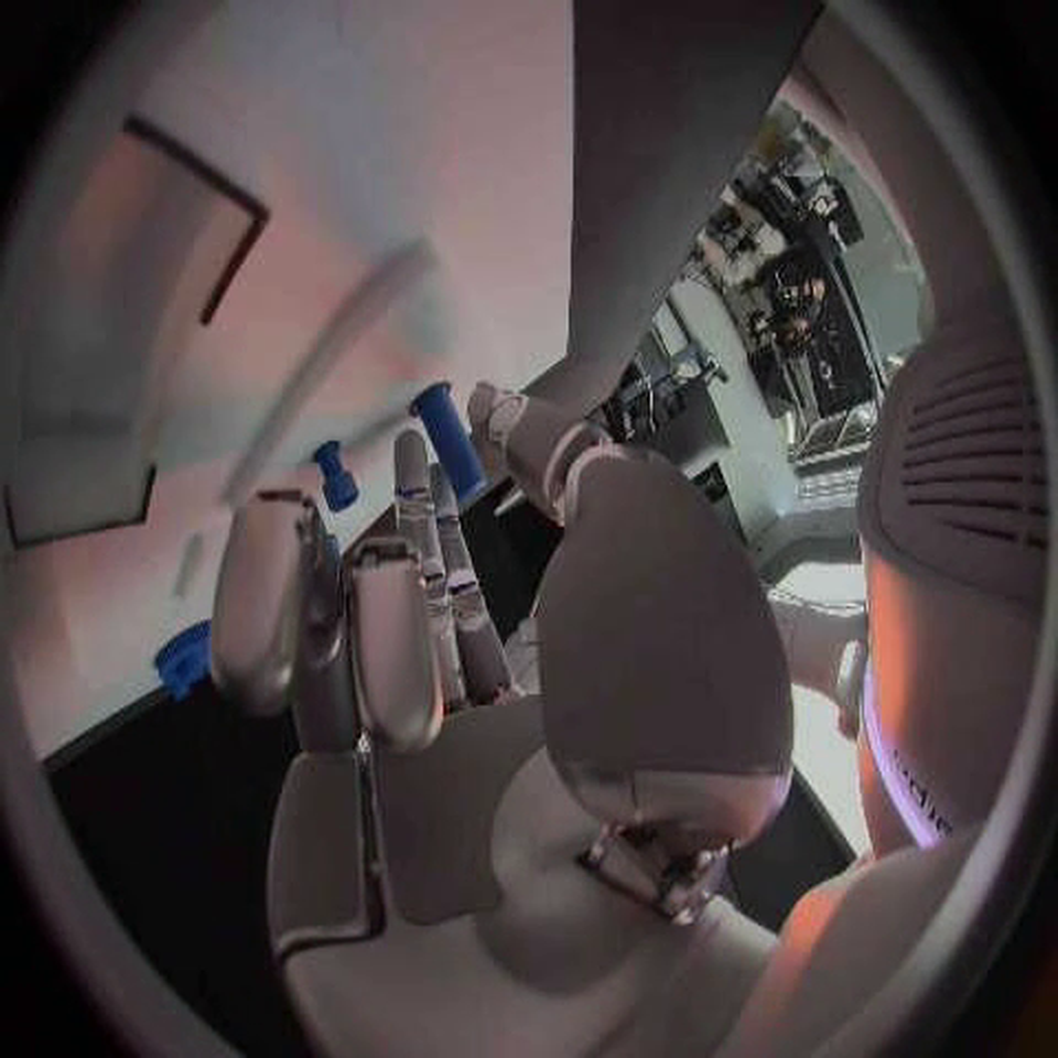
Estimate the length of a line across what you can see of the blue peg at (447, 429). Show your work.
Real span ≈ 4.6 cm
Opposite edges: (425, 388), (480, 489)
Span in pixels = √((480 − 425)² + (489 − 388)²) = 115 px
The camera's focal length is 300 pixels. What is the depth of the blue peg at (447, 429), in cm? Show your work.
Depth = focal length × real span / span in pixels = 300 × 4.6 / 115 = 12.0 cm
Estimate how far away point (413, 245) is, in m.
0.065
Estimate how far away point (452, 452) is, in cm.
12.2
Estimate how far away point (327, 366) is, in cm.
7.6
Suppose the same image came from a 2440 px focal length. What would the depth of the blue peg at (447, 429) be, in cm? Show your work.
Depth = focal length × real span / span in pixels = 2440 × 4.6 / 115 = 97.6 cm
